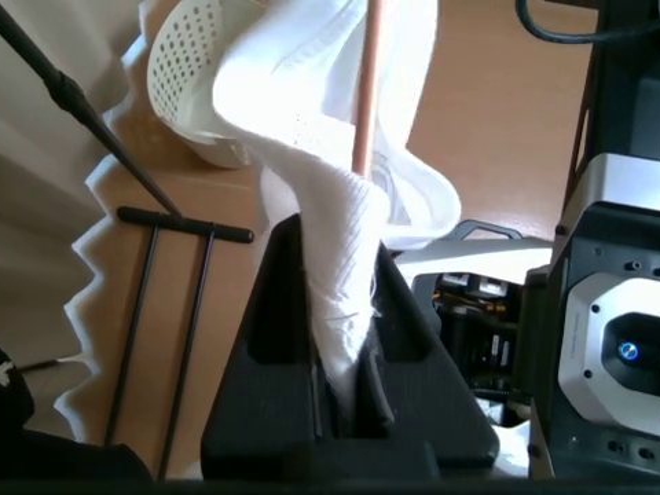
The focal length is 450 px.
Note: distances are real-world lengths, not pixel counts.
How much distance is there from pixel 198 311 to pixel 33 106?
66.6 centimetres

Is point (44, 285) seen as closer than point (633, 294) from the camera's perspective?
No

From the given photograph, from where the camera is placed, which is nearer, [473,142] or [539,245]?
[539,245]

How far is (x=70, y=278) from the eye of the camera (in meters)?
1.108

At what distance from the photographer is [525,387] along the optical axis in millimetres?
515

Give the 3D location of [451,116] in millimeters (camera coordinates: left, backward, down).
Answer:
(-383, -1448, -417)

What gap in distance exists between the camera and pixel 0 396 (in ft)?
1.418

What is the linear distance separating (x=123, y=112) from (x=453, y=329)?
1.158 meters

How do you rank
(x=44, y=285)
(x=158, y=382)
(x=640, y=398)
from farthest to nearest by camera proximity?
(x=158, y=382) → (x=44, y=285) → (x=640, y=398)

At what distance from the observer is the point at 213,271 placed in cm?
129.3

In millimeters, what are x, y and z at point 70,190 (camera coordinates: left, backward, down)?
(628, -1024, -139)

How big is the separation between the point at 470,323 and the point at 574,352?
2.291 ft

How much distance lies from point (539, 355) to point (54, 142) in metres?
1.093

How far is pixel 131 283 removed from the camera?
1.254m

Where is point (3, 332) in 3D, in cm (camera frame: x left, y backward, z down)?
(67.0, -85.2, 17.4)

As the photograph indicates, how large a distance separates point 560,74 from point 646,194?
1.247 meters

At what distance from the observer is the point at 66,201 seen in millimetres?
1020

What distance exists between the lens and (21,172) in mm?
815

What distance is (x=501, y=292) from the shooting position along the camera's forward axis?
3.802 feet

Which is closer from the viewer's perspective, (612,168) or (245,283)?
(612,168)

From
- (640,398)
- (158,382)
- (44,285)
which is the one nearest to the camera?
(640,398)

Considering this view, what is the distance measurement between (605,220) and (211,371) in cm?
106.0

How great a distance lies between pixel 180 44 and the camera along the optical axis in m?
1.139
